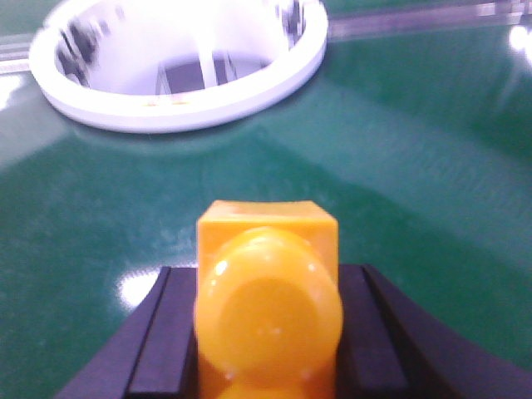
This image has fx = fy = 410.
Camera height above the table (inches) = 16
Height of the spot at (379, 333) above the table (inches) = 12
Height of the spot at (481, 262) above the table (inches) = 0
